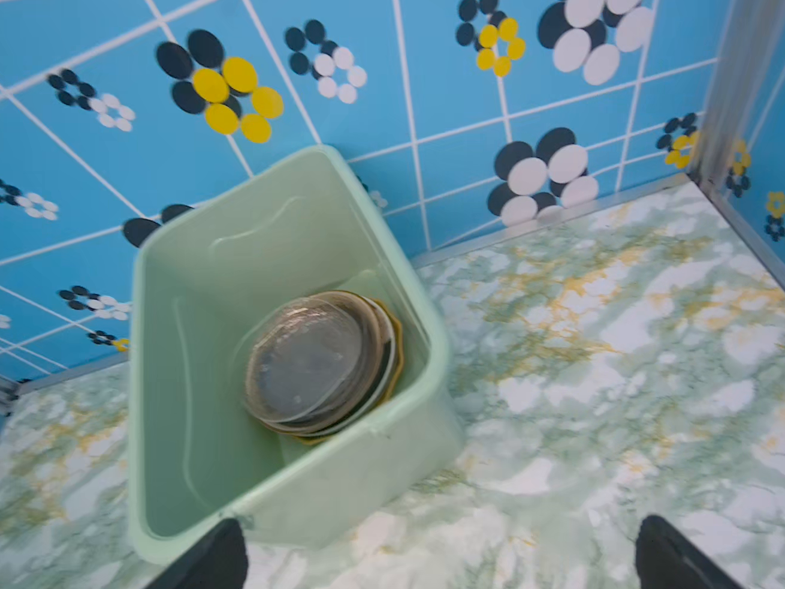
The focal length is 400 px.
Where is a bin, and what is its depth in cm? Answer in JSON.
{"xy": [296, 236], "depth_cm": 54.4}
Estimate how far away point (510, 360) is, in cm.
48.2
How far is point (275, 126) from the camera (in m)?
0.47
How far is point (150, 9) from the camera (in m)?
0.37
